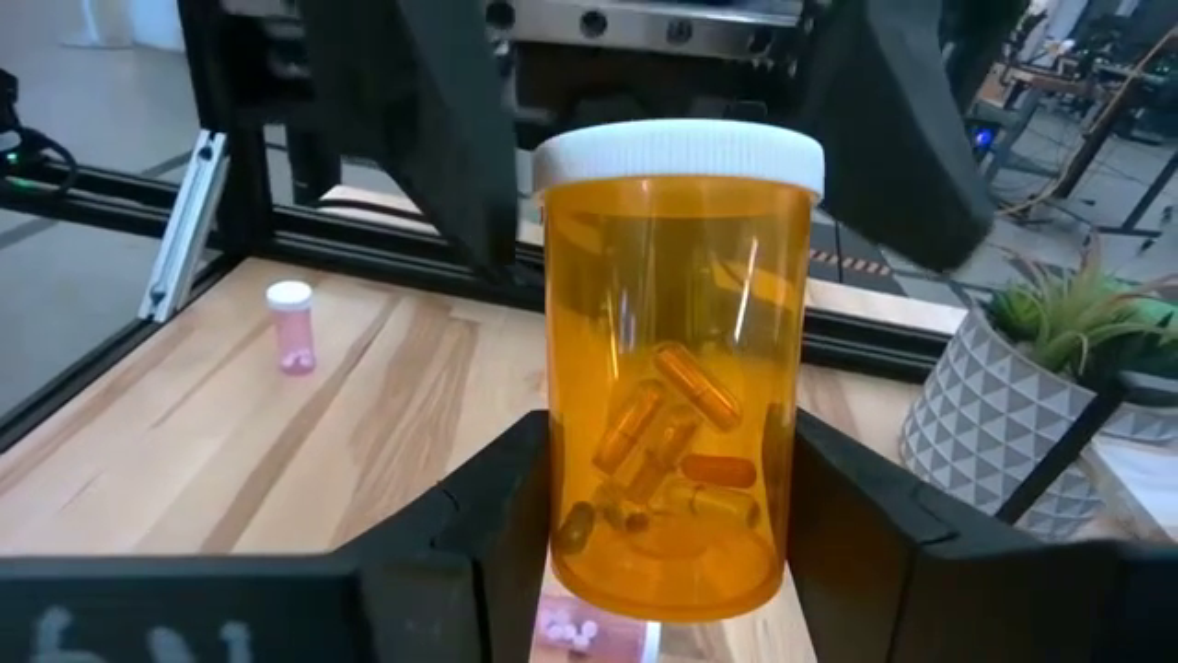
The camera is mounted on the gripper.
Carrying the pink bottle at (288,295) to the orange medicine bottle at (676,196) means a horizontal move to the right in the frame.
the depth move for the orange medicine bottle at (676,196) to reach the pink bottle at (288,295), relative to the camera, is farther
